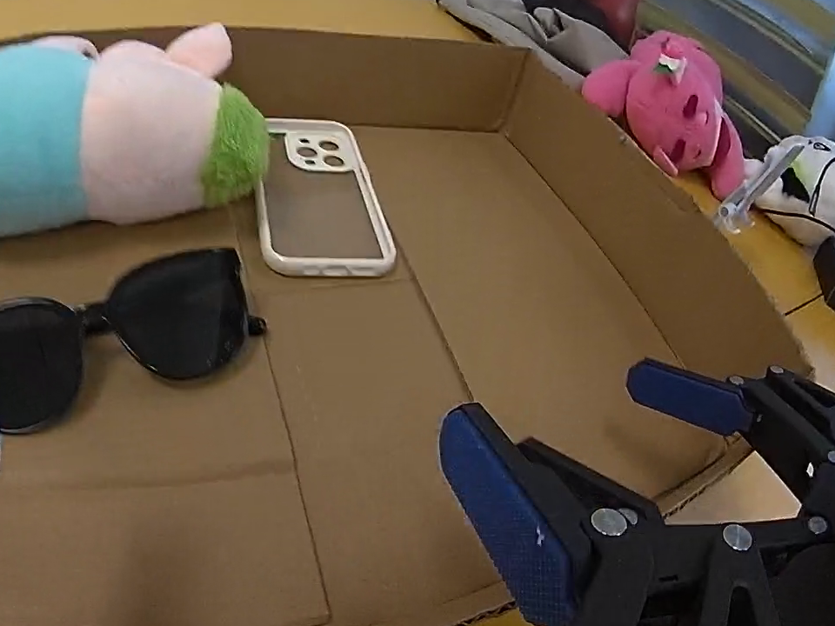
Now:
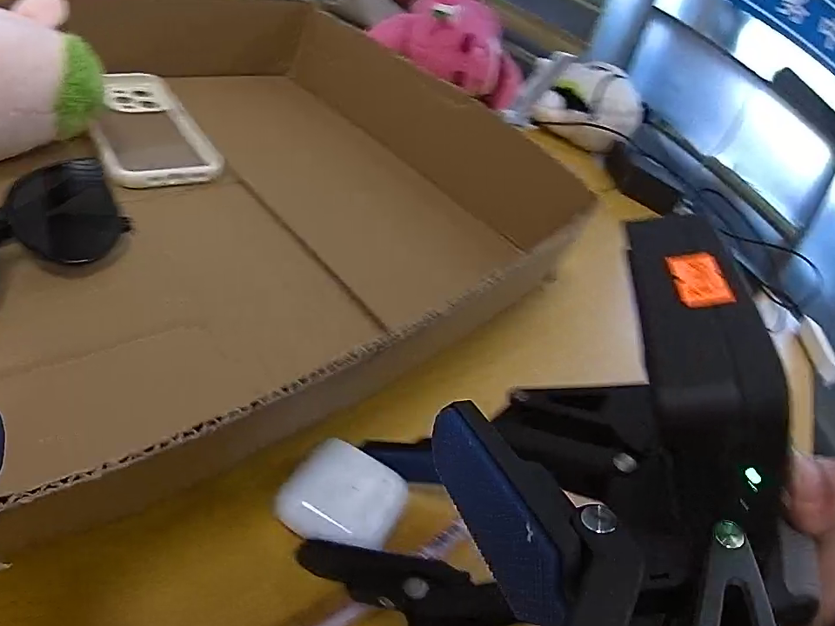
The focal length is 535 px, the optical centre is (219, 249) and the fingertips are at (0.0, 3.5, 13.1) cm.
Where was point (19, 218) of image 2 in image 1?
[123, 316]
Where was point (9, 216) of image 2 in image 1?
[111, 313]
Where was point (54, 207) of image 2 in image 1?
[168, 304]
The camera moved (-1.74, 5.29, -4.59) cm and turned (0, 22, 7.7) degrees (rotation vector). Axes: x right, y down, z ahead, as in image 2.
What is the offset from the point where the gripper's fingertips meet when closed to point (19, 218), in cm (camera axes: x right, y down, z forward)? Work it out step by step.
In image 1: (123, 316)
Lens distortion: small
Without the rotation = (123, 316) rotated by (0, -22, -7.7) degrees = (-104, 356)
Parallax in y = 356 − 218 = 138 px
Pixels from centre = 356 − 249 = 107 px
Depth = (focal length × move down − pixels from centre × move ahead) ÷ parallax = (535 × 5.29 − 107 × (-4.59)) ÷ 138 = (2830.15 − (-491.13)) ÷ 138 = 3321.28 ÷ 138 = 24.1 cm
Right of the camera ≈ -9.5 cm
Down from the camera ≈ -1.5 cm
Offset = (right, down, depth) − fingertips = (-9.5, -1.5, 24.1) − (0.0, 3.5, 13.1) = (-9.5, -5.0, 11.0) cm
Between the fingers? no
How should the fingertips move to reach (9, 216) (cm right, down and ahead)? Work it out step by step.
In image 1: (111, 313)
Lens distortion: small
Without the rotation = (111, 313) rotated by (0, -22, -7.7) degrees = (-121, 356)
Parallax in y = 356 − 216 = 140 px
Pixels from centre = 356 − 249 = 107 px
Depth = (focal length × move down − pixels from centre × move ahead) ÷ parallax = (535 × 5.29 − 107 × (-4.59)) ÷ 140 = (2830.15 − (-491.13)) ÷ 140 = 3321.28 ÷ 140 = 23.7 cm
Right of the camera ≈ -9.9 cm
Down from the camera ≈ -1.6 cm
Offset = (right, down, depth) − fingertips = (-9.9, -1.6, 23.7) − (0.0, 3.5, 13.1) = (-9.9, -5.1, 10.6) cm
Between the fingers? no
